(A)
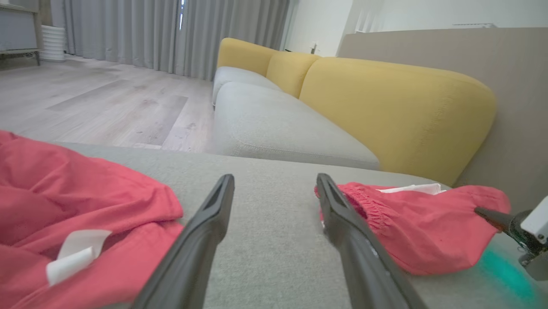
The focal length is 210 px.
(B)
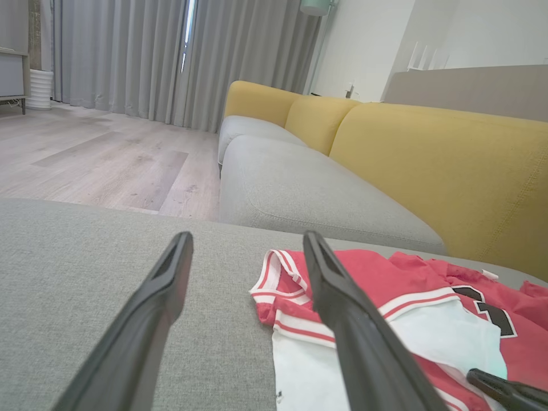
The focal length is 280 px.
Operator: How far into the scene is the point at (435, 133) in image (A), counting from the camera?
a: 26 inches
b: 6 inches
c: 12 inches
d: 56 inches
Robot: a: 26 inches
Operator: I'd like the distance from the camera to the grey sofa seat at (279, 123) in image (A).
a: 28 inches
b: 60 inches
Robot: a: 28 inches
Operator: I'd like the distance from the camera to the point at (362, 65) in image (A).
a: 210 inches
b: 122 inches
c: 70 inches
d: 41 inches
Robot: d: 41 inches
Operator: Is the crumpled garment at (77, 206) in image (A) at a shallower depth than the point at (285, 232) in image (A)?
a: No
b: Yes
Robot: b: Yes
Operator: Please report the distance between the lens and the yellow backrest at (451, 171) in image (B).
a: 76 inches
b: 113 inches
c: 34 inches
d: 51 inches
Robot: c: 34 inches
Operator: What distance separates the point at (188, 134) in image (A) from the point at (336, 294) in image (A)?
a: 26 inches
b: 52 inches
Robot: b: 52 inches
